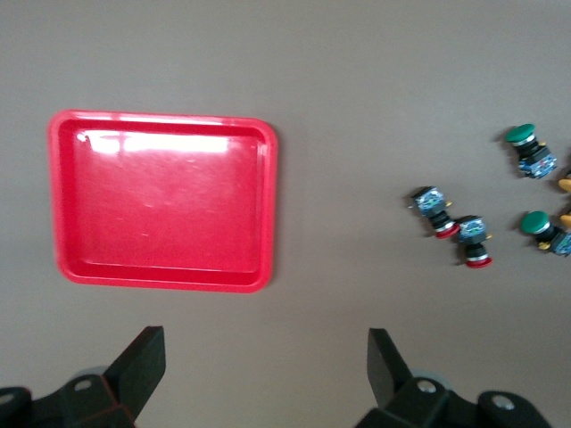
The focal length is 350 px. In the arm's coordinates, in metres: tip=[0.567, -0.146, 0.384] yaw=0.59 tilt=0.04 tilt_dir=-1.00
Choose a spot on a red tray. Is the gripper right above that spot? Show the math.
Red tray: pixel (163, 198)
Spot straight below the gripper: (282, 224)
Error right in the image ≈ -0.184 m
Error up in the image ≈ 0.046 m
Image right, in the arm's axes = (cos(yaw), sin(yaw)) = (cos(0.59), sin(0.59)) = (0.831, 0.556)
Image up, in the arm's axes = (-sin(yaw), cos(yaw)) = (-0.556, 0.831)
Move = error right × image right + error up × image up = -0.184 × (0.831, 0.556) + 0.046 × (-0.556, 0.831) = (-0.178, -0.064) m
Target = tip + move = (0.567, -0.146) + (-0.178, -0.064) = (0.389, -0.210) m
Length of the move = √((-0.178)² + (-0.064)²) = 0.189 m
Lined up (within 0.02 m)? 0.189 ≥ 0.02, so no
